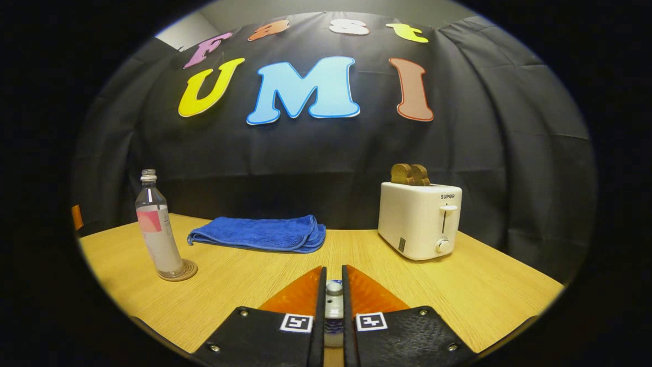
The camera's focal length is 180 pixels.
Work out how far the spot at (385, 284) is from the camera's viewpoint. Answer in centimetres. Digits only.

22.2

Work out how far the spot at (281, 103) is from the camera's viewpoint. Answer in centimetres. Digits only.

47.9

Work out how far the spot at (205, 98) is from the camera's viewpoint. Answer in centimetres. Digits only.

46.0

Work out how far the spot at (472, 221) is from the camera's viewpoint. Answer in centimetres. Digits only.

45.9

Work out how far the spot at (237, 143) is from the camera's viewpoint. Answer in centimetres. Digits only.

48.6

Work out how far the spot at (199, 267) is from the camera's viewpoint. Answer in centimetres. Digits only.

23.4

